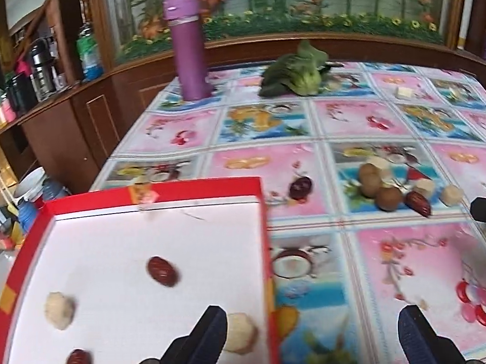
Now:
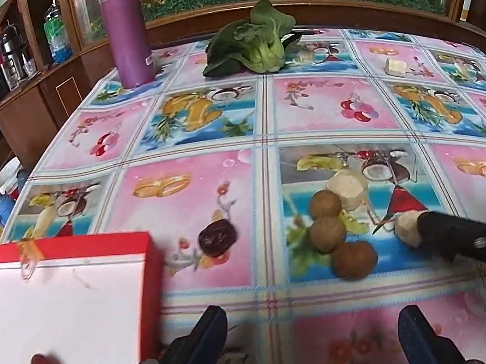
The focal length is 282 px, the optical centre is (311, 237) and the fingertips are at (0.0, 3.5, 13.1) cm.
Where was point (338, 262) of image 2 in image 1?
[379, 200]
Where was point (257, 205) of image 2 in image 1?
[322, 173]
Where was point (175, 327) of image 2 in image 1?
[277, 237]
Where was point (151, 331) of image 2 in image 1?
[265, 240]
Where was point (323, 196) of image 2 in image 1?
[366, 166]
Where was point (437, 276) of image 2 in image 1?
[441, 213]
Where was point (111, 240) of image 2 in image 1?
[228, 184]
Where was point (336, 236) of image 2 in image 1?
[377, 185]
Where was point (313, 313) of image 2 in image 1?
[368, 227]
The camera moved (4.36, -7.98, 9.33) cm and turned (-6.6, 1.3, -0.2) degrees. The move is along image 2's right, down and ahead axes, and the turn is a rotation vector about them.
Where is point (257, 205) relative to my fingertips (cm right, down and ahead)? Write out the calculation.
In image 1: (322, 173)
Lens distortion: small
With the camera's turn undone = (322, 173) rotated by (6.6, -1.3, 0.2) degrees = (316, 138)
Disparity in y = 138 - 205 = -67 px
Pixels from centre = 138 - 237 = -99 px
Depth = (focal length * move down - pixels from centre * move ahead) / disparity = (282 * (-7.98) - (-99) * 9.33) / (-67) = (-2250.36 - (-923.67)) / (-67) = -1326.69 / (-67) = 19.8 cm
Right of the camera = (x - centre x) * depth / focal length = (257 - 311) * 19.8 / 282 = -3.8 cm
Down from the camera = (y - centre y) * depth / focal length = (205 - 237) * 19.8 / 282 = -2.2 cm
Offset = (right, down, depth) - fingertips = (-3.8, -2.2, 19.8) - (0.0, 3.5, 13.1) = (-3.8, -5.7, 6.7) cm
Is that point where the fingertips would close? no
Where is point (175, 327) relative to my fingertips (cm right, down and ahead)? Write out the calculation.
In image 1: (277, 237)
Lens distortion: too large to triangulate
Estimated depth ≈ 14.5 cm
Right of the camera ≈ -7.9 cm
Down from the camera ≈ 5.2 cm
Offset = (right, down, depth) - fingertips = (-7.9, 5.2, 14.5) - (0.0, 3.5, 13.1) = (-7.9, 1.7, 1.4) cm
Is that point where the fingertips would close? no
